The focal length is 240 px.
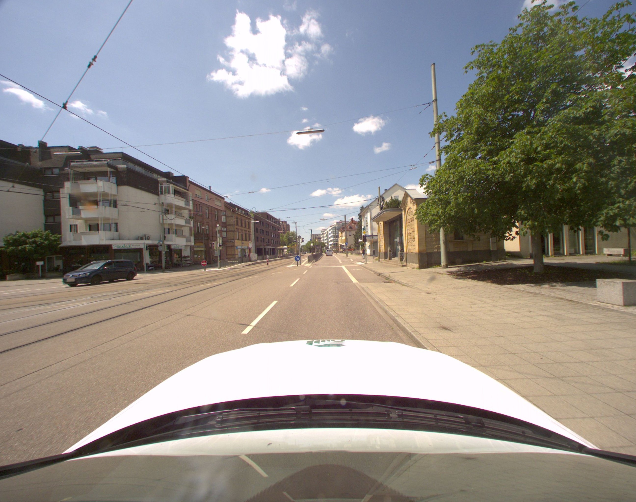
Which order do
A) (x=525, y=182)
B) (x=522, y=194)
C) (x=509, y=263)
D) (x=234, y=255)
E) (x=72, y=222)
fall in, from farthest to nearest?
(x=234, y=255) → (x=72, y=222) → (x=509, y=263) → (x=522, y=194) → (x=525, y=182)

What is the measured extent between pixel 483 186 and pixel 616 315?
16.7 ft

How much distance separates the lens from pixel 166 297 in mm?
9142

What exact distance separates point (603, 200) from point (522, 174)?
6.60ft

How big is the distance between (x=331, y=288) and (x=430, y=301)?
13.4 feet

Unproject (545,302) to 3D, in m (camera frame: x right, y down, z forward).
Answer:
(5.19, 1.22, 5.55)

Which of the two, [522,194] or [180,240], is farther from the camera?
[180,240]

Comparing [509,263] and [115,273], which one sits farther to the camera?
[115,273]

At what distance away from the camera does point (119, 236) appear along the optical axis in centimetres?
2768

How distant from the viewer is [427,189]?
9.90 meters

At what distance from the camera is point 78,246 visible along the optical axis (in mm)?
27723

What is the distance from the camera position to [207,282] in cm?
1416

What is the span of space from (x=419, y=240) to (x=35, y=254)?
34382mm

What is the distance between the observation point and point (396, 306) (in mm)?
6016

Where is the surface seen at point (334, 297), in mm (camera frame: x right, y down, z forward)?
(410, 1563, 7828)

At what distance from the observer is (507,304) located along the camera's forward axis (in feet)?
18.3

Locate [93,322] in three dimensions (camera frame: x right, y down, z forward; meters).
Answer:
(-5.68, 1.80, 5.91)

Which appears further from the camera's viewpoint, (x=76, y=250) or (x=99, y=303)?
(x=76, y=250)

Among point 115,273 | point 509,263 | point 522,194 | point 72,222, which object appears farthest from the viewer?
point 72,222

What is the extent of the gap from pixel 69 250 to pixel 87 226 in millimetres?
3542

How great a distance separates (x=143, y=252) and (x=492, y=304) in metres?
32.4

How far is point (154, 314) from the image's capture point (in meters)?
6.41

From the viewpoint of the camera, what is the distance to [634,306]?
4.86m
